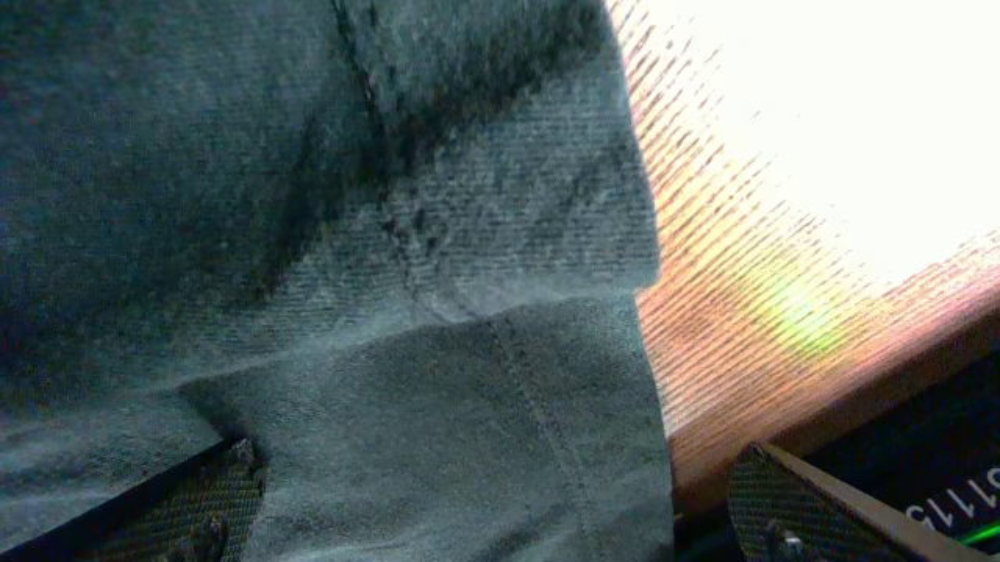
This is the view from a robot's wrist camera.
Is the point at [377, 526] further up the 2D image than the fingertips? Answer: no
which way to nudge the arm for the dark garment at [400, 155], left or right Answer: left
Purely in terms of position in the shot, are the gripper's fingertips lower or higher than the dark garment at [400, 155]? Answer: lower
